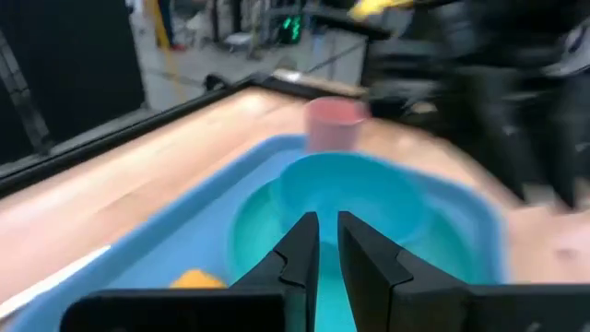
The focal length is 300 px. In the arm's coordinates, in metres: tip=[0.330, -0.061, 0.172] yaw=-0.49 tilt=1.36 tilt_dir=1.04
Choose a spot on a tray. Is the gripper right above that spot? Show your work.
Tray: pixel (177, 243)
Where the gripper would land: below the picture
Offset right in the picture ≈ -0.118 m
Offset up in the picture ≈ 0.151 m
Picture right, in the arm's axes = (cos(yaw), sin(yaw)) = (cos(-0.49), sin(-0.49)) = (0.882, -0.471)
Picture up, in the arm's axes = (-sin(yaw), cos(yaw)) = (0.471, 0.882)
Move = offset right × picture right + offset up × picture up = -0.118 × (0.882, -0.471) + 0.151 × (0.471, 0.882) = (-0.033, 0.189) m
Goal = tip + move = (0.330, -0.061) + (-0.033, 0.189) = (0.297, 0.128) m
Length of the move = √((-0.033)² + 0.189²) = 0.192 m
Lined up (within 0.02 m)? 0.192 ≥ 0.02, so no
